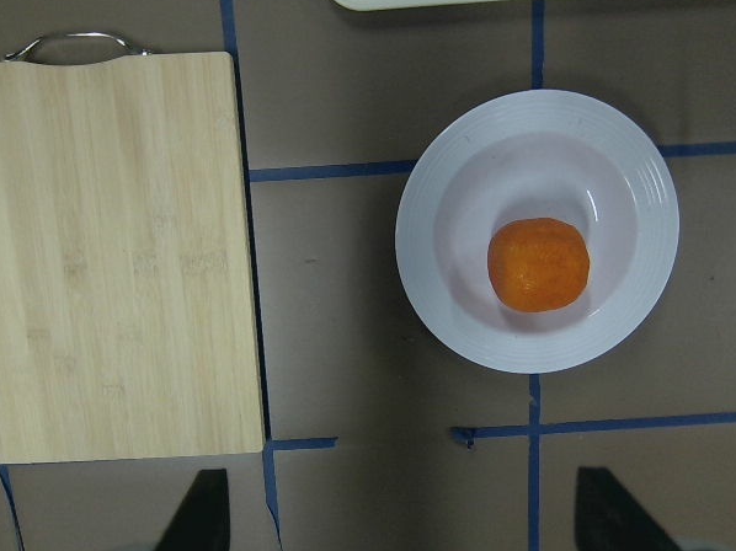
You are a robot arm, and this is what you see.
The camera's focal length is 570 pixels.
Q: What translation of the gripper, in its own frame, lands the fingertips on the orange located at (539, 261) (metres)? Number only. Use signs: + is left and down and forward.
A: [-0.12, -0.04, 0.26]
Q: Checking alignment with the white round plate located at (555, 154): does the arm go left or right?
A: right
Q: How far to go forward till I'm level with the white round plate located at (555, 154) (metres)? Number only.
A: 0.30
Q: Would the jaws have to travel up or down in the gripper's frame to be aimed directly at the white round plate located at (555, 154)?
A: up
